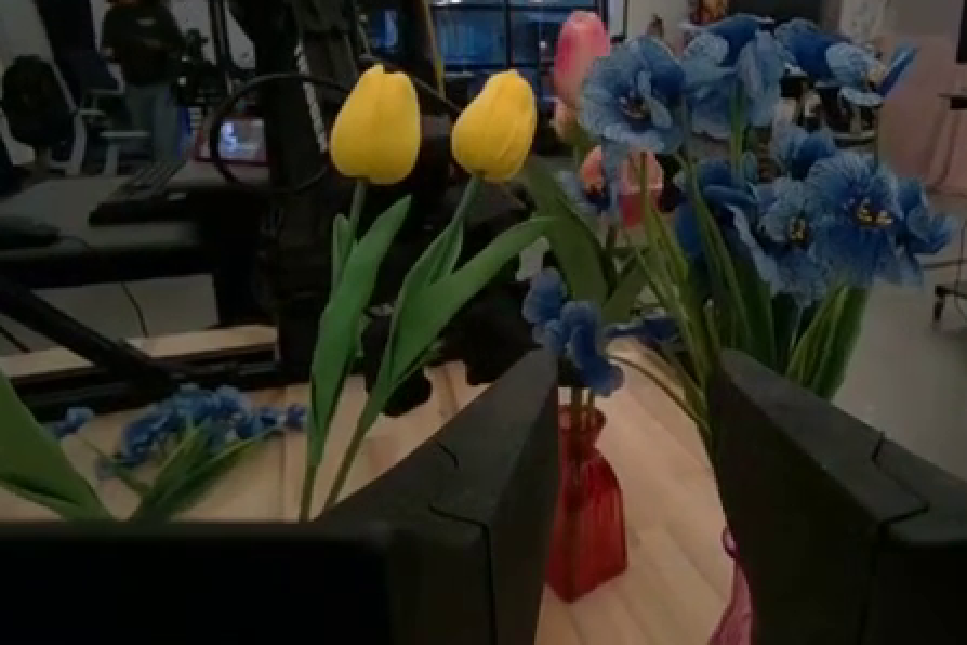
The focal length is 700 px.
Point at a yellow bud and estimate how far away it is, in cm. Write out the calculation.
Position in the image: (377, 133)
Opposite edges: (366, 178), (392, 73)
Size in the image = √((392 − 366)² + (178 − 73)²) = 108 px
Physical size ≈ 4.2 cm
Distance from the camera = focal length × physical size / size in the image = 700 × 4.2 / 108 = 27.2 cm
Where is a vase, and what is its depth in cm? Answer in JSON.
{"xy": [589, 557], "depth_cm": 43.2}
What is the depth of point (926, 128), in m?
4.998
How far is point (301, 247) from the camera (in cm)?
65.1
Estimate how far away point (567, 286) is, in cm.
28.2
